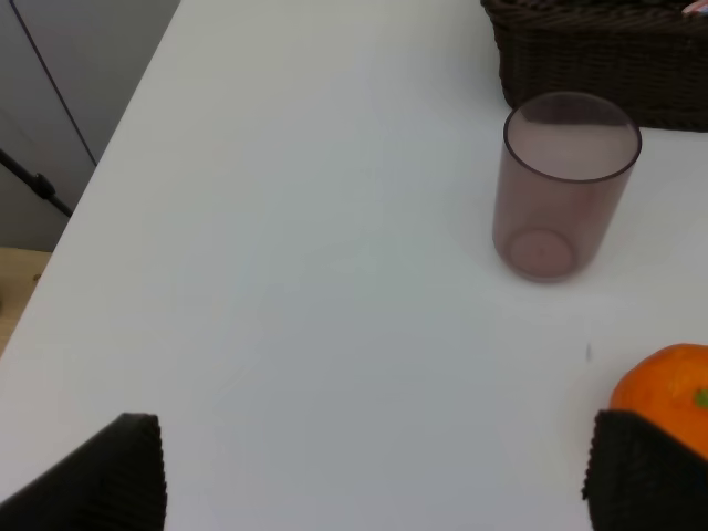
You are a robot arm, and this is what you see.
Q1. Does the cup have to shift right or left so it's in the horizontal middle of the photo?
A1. Left

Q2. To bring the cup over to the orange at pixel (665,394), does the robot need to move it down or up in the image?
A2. Down

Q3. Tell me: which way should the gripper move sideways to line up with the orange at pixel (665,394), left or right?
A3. Right

